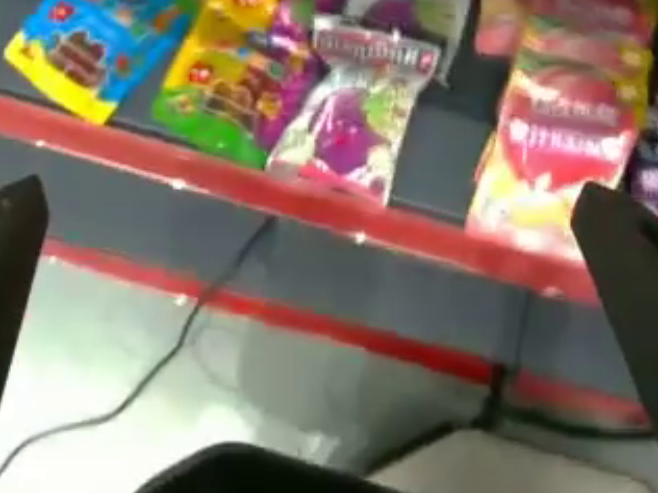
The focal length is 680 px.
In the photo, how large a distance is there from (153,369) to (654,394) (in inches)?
37.92

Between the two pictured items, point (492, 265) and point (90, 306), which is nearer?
point (492, 265)

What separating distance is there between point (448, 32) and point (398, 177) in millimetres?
140

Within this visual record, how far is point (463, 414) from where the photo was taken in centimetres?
105.5

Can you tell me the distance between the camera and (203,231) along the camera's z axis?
37.24 inches

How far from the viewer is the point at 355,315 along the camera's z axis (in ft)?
3.150

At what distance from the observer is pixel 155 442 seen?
39.20 inches

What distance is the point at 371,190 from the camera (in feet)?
1.882

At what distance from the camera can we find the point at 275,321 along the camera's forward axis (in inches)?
38.28

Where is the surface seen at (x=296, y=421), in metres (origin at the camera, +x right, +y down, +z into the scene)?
(-0.051, 0.260, 1.022)

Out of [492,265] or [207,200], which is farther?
[207,200]

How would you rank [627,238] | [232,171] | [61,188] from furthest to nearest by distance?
[61,188]
[232,171]
[627,238]

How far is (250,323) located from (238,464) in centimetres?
75.5

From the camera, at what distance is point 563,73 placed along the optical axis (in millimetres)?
584

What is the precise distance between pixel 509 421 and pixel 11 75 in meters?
0.823

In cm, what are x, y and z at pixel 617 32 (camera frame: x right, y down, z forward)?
(24.9, -18.7, 62.1)

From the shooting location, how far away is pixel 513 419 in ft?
3.418

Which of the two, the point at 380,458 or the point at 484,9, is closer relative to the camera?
the point at 484,9

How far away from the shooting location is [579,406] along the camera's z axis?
40.66 inches

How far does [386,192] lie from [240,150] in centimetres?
12.5

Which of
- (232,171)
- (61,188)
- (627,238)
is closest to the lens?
(627,238)

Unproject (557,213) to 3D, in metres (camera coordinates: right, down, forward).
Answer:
(0.186, -0.027, 0.588)

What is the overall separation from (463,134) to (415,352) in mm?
460
